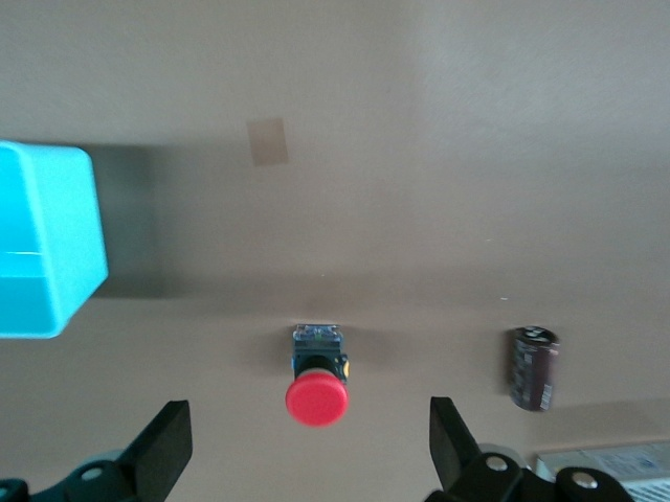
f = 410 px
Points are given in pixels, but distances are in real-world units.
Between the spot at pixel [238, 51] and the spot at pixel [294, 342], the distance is 7.7 in.
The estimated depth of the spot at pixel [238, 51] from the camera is 10.0 in.
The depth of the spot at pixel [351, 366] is 12.9 in.
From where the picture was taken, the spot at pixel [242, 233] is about 11.4 in away.
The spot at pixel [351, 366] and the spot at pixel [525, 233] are 6.6 in apart.
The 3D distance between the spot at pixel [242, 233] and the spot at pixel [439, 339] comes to 6.8 in.
